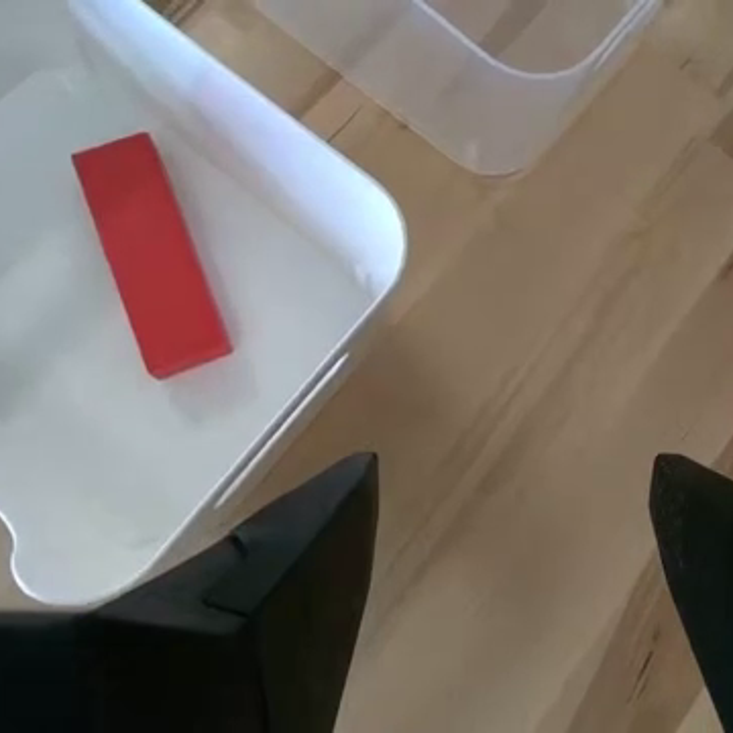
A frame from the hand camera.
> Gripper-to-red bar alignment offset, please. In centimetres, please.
left by 12.7 cm and up by 1.3 cm
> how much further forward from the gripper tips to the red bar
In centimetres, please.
14.5 cm
